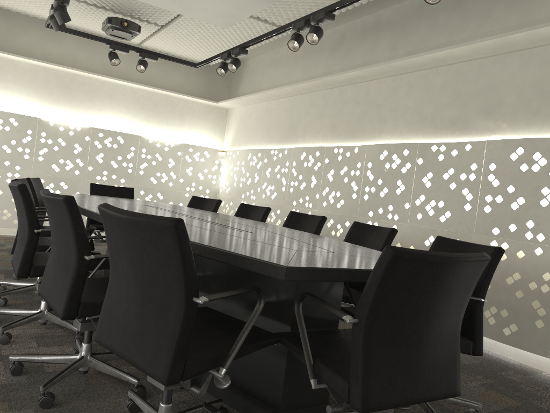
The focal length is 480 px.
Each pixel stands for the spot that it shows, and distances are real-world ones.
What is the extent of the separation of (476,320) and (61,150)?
5.18 metres

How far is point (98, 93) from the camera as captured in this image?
5.98 meters

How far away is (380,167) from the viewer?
410cm

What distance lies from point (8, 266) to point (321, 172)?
2.92 m

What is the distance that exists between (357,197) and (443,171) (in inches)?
36.6

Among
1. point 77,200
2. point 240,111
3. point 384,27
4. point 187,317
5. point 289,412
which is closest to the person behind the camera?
point 187,317

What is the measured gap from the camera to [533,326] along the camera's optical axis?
2.88m

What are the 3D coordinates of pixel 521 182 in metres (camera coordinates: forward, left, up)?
(3.03, -1.57, 0.15)

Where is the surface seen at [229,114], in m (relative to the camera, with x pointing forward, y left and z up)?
(6.89, 0.66, 1.32)

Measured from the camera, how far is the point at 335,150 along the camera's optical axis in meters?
4.75

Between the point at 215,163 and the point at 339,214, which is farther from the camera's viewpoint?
the point at 215,163

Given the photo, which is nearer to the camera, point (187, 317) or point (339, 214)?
point (187, 317)

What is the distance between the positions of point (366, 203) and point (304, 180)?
1.00 metres

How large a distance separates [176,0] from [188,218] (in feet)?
5.62

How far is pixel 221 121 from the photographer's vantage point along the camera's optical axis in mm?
6904

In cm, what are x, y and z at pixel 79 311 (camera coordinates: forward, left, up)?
(173, 71, -38)

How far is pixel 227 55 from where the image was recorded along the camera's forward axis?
4.23 m

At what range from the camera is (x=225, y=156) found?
265 inches

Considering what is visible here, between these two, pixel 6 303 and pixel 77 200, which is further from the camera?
pixel 77 200

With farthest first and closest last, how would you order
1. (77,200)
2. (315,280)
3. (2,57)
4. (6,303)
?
(2,57) > (77,200) > (6,303) > (315,280)

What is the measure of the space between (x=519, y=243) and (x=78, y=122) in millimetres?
5070

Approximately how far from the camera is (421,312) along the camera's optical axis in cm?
131

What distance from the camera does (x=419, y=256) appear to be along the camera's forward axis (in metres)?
1.22
